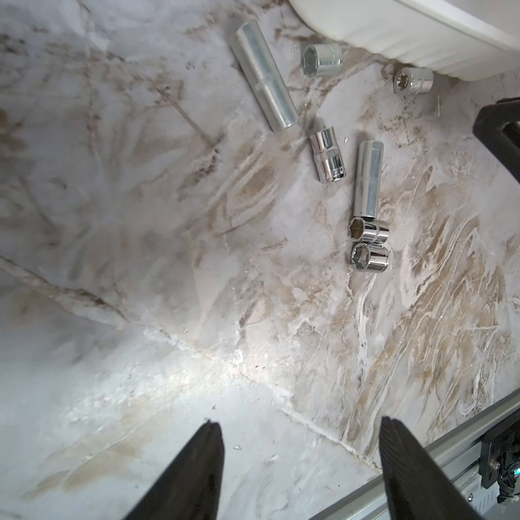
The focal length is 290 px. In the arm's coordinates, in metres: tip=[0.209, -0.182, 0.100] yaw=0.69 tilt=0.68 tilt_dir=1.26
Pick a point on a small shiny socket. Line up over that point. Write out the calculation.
Small shiny socket: pixel (369, 257)
Spot straight below the gripper: (216, 349)
Offset right in the image: about 0.101 m
Offset up in the image: about 0.045 m
Image right, in the arm's axes = (cos(yaw), sin(yaw)) = (cos(0.69), sin(0.69)) = (0.771, 0.637)
Image up, in the arm's axes = (-sin(yaw), cos(yaw)) = (-0.637, 0.771)
Move = offset right * image right + offset up * image up = 0.101 * (0.771, 0.637) + 0.045 * (-0.637, 0.771) = (0.049, 0.099) m
Goal = tip + move = (0.209, -0.182) + (0.049, 0.099) = (0.258, -0.083) m
Distance to move = sqrt(0.049^2 + 0.099^2) = 0.110 m
Already lined up (within 0.02 m)? 0.110 >= 0.02, so no
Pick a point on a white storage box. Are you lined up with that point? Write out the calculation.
White storage box: pixel (470, 40)
Spot straight below the gripper: (216, 349)
Offset right in the image: about 0.125 m
Offset up in the image: about 0.160 m
Image right, in the arm's axes = (cos(yaw), sin(yaw)) = (cos(0.69), sin(0.69)) = (0.771, 0.637)
Image up, in the arm's axes = (-sin(yaw), cos(yaw)) = (-0.637, 0.771)
Move = offset right * image right + offset up * image up = 0.125 * (0.771, 0.637) + 0.160 * (-0.637, 0.771) = (-0.006, 0.203) m
Goal = tip + move = (0.209, -0.182) + (-0.006, 0.203) = (0.203, 0.021) m
Distance to move = sqrt((-0.006)^2 + 0.203^2) = 0.203 m
Lined up (within 0.02 m)? 0.203 >= 0.02, so no
